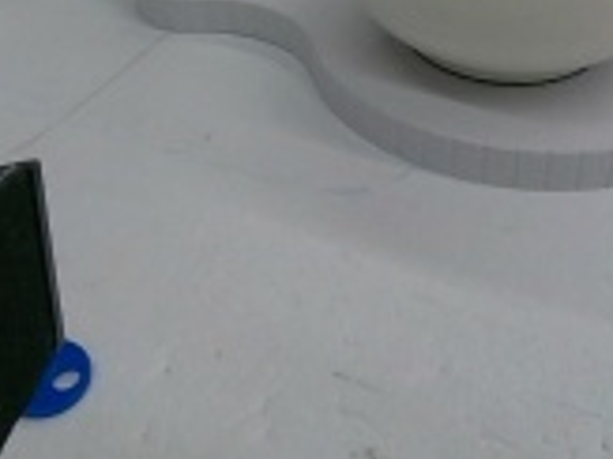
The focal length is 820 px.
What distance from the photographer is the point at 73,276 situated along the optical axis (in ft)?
0.785

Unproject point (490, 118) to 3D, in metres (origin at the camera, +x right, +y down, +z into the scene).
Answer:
(0.061, -0.037, 0.264)

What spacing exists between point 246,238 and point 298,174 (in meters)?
0.033

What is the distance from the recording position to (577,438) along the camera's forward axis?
7.54 inches

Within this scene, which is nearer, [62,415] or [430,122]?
[62,415]

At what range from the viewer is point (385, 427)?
19.7 centimetres

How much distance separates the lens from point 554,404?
19.9 centimetres

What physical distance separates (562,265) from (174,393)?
0.369 ft

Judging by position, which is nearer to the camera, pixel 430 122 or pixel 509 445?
pixel 509 445

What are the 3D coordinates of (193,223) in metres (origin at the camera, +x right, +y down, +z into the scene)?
(-0.034, -0.002, 0.253)

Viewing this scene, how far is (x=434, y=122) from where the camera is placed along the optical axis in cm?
26.5

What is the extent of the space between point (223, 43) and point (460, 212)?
0.137 meters

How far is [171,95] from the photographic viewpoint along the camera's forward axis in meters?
0.307

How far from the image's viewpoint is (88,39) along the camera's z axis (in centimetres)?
34.3

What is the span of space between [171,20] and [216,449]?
8.12 inches

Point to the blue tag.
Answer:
[54, 378]

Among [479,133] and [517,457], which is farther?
[479,133]

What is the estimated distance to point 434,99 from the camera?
0.899 feet
